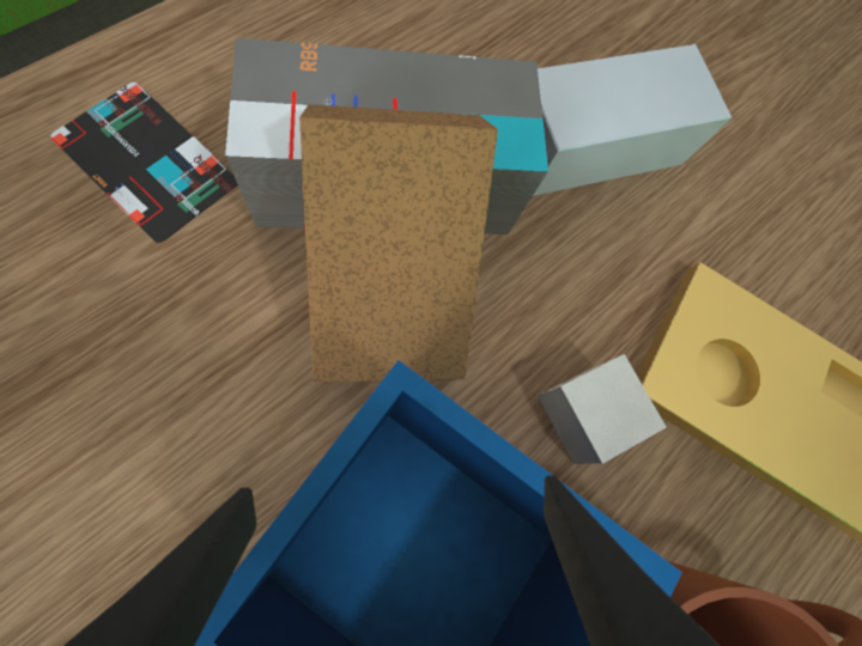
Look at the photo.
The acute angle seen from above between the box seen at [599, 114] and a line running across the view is 17 deg.
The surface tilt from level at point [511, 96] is 0 deg.
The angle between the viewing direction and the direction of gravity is 18 deg.
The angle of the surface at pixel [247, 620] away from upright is 0 deg.
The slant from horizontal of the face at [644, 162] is 90 deg.
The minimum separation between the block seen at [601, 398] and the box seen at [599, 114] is 10.5 cm.
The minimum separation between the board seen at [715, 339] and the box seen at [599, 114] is 6.6 cm.
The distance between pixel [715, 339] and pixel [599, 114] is 13.5 cm.
